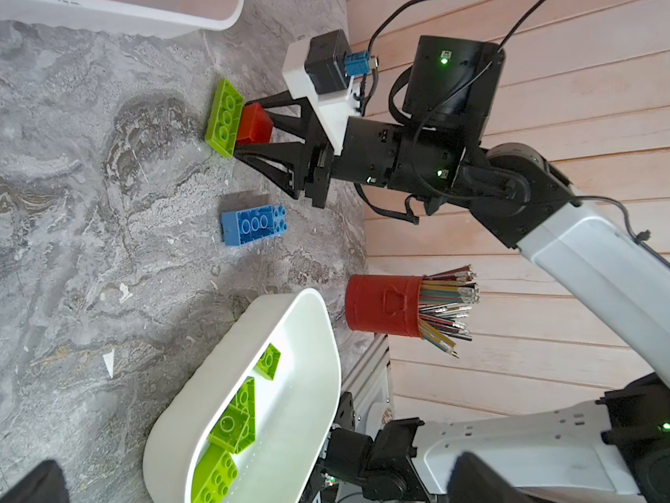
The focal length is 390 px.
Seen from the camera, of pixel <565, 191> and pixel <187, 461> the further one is pixel <565, 191>.
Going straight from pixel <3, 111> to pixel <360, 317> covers 545 mm.
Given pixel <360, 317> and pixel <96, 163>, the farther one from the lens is pixel <360, 317>.
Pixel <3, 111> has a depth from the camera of 197 mm.
